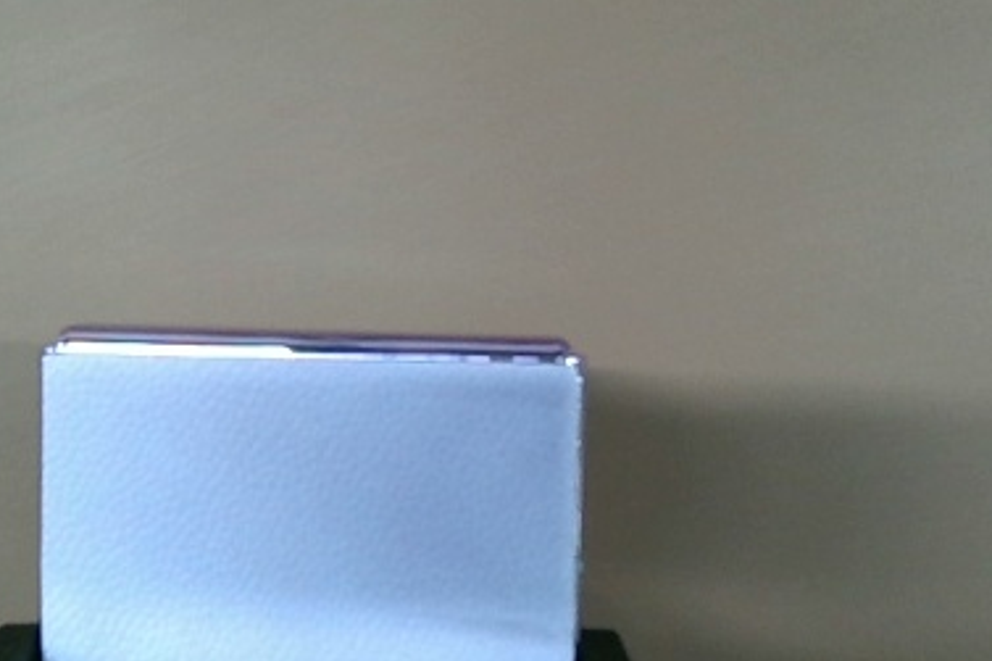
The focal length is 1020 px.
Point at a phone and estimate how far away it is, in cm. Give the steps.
Position in the image: (311, 556)
Endpoints: (43, 626), (577, 626)
Apparent span = 577 - 43 = 534 px
True span ≈ 7.4 cm
Distance from the camera = focal length · true span / apparent span = 1020 · 7.4 / 534 = 14.1 cm
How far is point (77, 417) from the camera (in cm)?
14.1
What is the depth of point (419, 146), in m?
0.196
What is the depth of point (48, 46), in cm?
19.7
